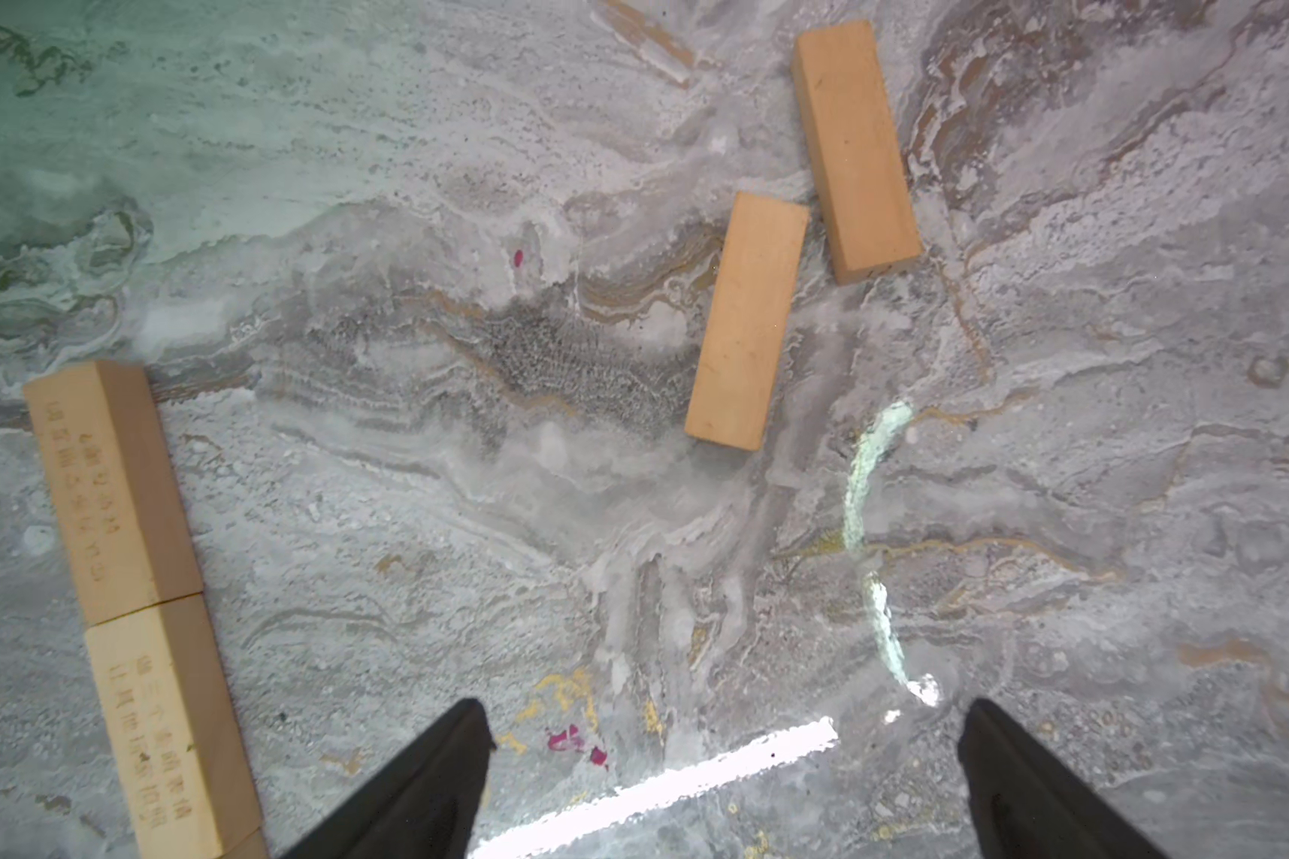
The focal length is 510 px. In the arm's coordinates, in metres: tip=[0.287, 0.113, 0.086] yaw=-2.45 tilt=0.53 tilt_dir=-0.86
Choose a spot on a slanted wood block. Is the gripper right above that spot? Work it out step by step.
Slanted wood block: at (149, 561)
Where the gripper would land: (723, 617)
Error right in the picture ≈ -0.179 m
Error up in the picture ≈ 0.019 m
Picture right, in the arm's axes = (cos(yaw), sin(yaw)) = (cos(-2.45), sin(-2.45)) = (-0.770, -0.638)
Picture up, in the arm's axes = (-sin(yaw), cos(yaw)) = (0.638, -0.770)
Move = error right · picture right + error up · picture up = -0.179 · (-0.770, -0.638) + 0.019 · (0.638, -0.770) = (0.150, 0.100) m
Target = tip + move = (0.287, 0.113) + (0.150, 0.100) = (0.437, 0.213) m
Distance to move = √(0.150² + 0.100²) = 0.180 m
Lined up (within 0.02 m)? 0.180 ≥ 0.02, so no
